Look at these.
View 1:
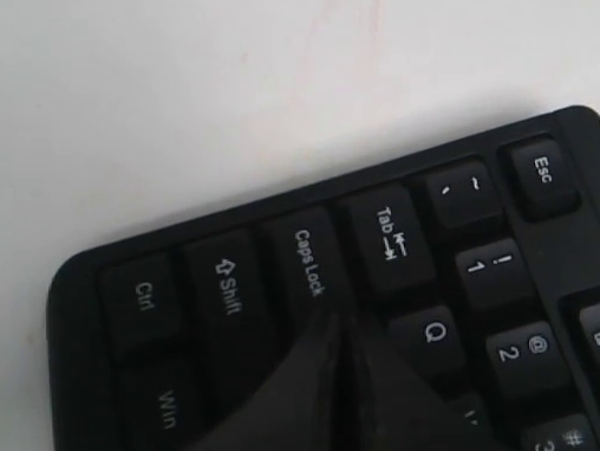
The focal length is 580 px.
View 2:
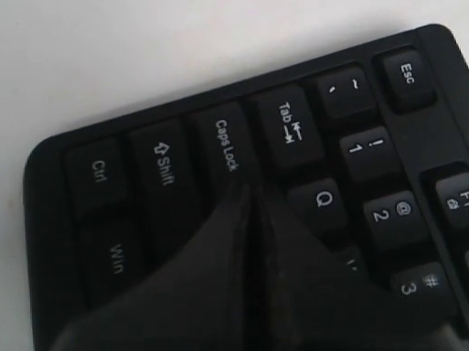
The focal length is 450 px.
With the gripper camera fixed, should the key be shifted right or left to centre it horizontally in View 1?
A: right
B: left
A
